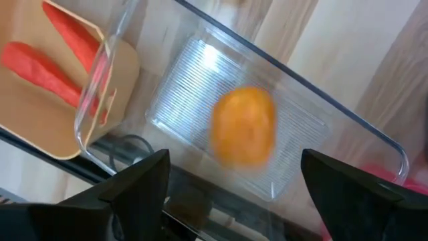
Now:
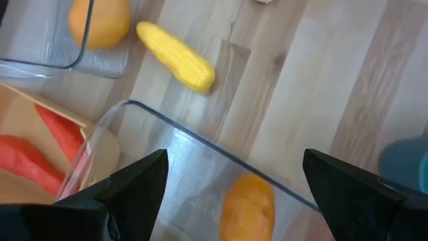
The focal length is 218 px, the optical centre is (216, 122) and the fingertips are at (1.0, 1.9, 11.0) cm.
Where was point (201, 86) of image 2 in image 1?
out of view
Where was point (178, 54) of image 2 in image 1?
out of view
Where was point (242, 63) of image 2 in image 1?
out of view
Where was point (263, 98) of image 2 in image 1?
[304, 10]
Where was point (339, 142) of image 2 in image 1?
[388, 64]
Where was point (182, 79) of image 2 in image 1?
out of view
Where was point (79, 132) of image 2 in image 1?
[93, 37]
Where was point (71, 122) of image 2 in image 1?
[83, 26]
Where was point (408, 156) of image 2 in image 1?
out of view
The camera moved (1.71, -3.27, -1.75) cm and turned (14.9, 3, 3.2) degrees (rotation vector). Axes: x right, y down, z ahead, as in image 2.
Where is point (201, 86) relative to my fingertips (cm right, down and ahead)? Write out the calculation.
In image 1: out of view, so can't triangulate
Depth ≈ 24.8 cm
Right of the camera = (x - centre x) · depth / focal length = (201 - 216) · 24.8 / 218 = -1.7 cm
Down from the camera = (y - centre y) · depth / focal length = (86 - 122) · 24.8 / 218 = -4.1 cm
From the fingertips = (right, down, depth) - fingertips = (-1.7, -4.1, 24.8) - (1.0, 1.9, 11.0) = (-2.7, -6.0, 13.8) cm
Would the fingertips close on that exact spot? no
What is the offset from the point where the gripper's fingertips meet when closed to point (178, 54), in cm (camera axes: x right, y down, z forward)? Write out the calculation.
In image 1: out of view, so can't triangulate
Depth ≈ 25.0 cm
Right of the camera = (x - centre x) · depth / focal length = (178 - 216) · 25.0 / 218 = -4.4 cm
Down from the camera = (y - centre y) · depth / focal length = (54 - 122) · 25.0 / 218 = -7.8 cm
From the fingertips = (right, down, depth) - fingertips = (-4.4, -7.8, 25.0) - (1.0, 1.9, 11.0) = (-5.4, -9.7, 14.0) cm
Would the fingertips close on that exact spot? no
